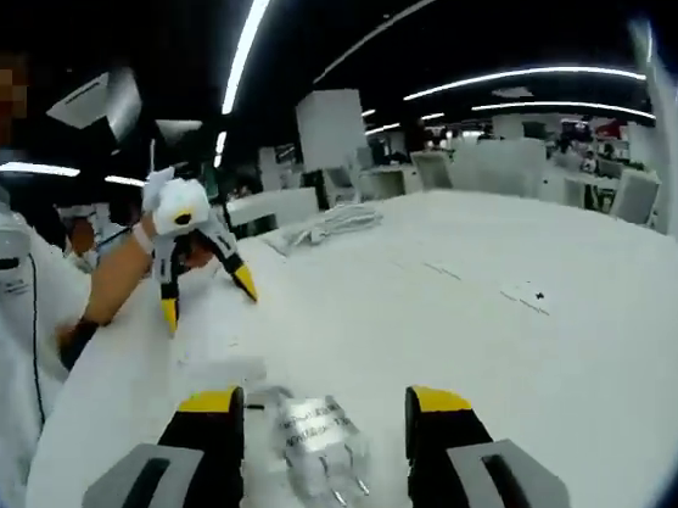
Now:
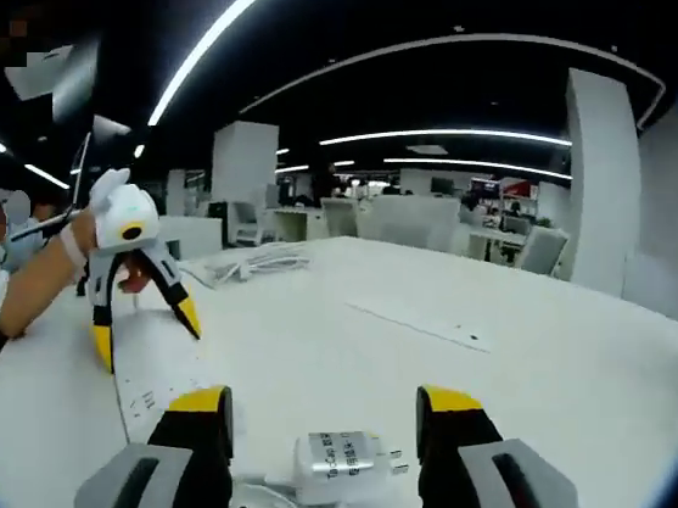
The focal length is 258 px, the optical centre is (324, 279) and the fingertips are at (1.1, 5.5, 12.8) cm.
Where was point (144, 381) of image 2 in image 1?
[198, 341]
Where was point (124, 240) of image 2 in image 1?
[178, 225]
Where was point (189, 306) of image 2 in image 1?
[245, 273]
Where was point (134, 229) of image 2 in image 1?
[184, 215]
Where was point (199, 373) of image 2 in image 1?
[252, 332]
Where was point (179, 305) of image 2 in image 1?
[236, 273]
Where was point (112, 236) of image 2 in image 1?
[167, 224]
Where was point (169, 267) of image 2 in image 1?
[226, 241]
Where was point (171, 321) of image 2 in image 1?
[233, 287]
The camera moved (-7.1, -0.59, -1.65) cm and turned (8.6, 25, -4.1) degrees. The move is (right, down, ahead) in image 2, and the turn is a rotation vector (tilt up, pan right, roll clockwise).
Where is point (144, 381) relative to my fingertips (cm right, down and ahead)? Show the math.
Same point in image 1: (198, 341)
Lens distortion: too large to triangulate
Depth ≈ 15.5 cm
Right of the camera ≈ -14.2 cm
Down from the camera ≈ 8.1 cm
Offset = (right, down, depth) − fingertips = (-14.2, 8.1, 15.5) − (1.1, 5.5, 12.8) = (-15.3, 2.6, 2.7) cm
Would closing now pinch that exact spot? no
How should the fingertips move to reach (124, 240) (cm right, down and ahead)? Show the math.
Same point in image 1: (178, 225)
Lens distortion: too large to triangulate
Depth ≈ 20.9 cm
Right of the camera ≈ -21.0 cm
Down from the camera ≈ -4.1 cm
Offset = (right, down, depth) − fingertips = (-21.0, -4.1, 20.9) − (1.1, 5.5, 12.8) = (-22.1, -9.6, 8.1) cm
Would closing now pinch that exact spot? no
